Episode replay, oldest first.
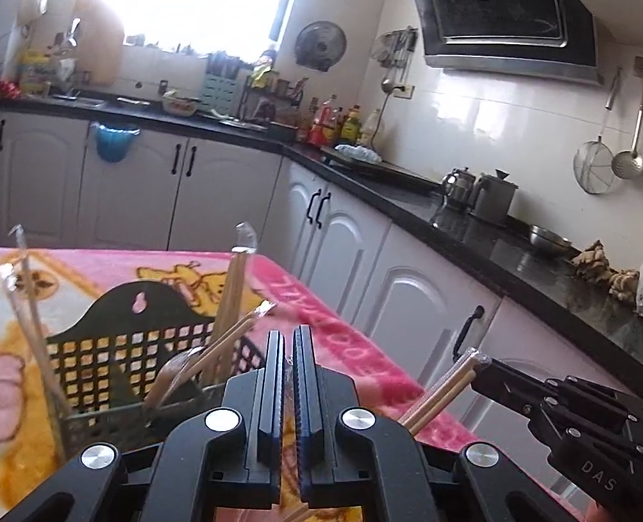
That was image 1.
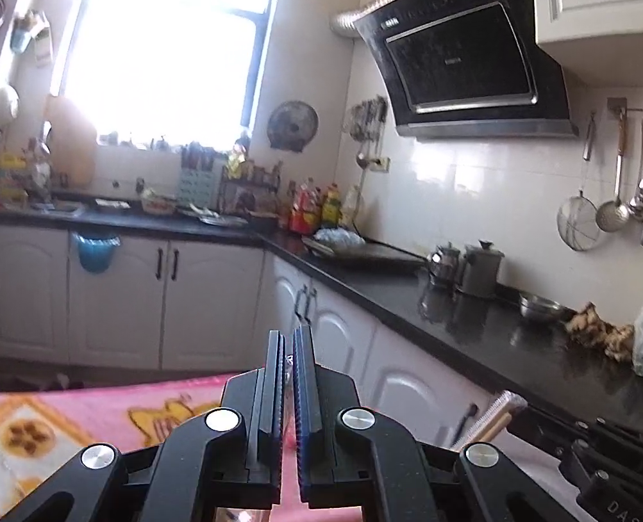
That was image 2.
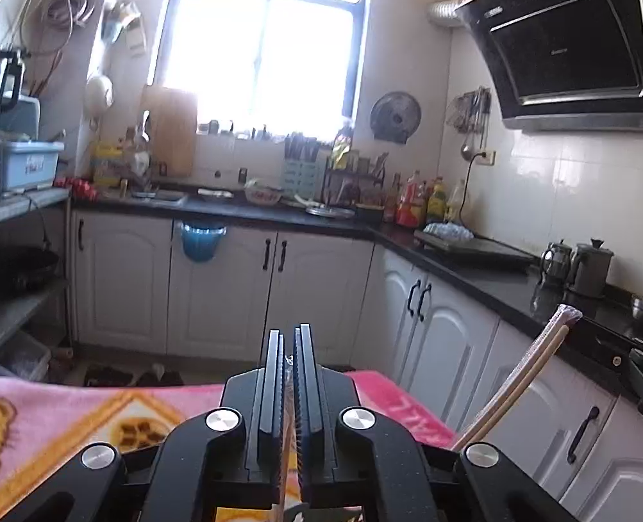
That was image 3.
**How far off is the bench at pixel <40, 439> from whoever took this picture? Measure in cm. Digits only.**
39.5

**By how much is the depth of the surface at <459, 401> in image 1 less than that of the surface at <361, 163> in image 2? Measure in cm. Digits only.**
136.3

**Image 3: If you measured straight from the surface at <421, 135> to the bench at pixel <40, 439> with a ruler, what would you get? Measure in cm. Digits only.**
219.6

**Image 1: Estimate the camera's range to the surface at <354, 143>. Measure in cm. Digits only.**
195.7

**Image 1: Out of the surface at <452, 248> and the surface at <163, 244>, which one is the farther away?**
surface at <163, 244>

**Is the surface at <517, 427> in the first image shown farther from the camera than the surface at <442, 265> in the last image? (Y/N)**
N

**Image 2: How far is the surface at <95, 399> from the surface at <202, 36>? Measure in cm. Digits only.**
206.5

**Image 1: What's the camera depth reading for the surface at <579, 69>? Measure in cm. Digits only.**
91.8

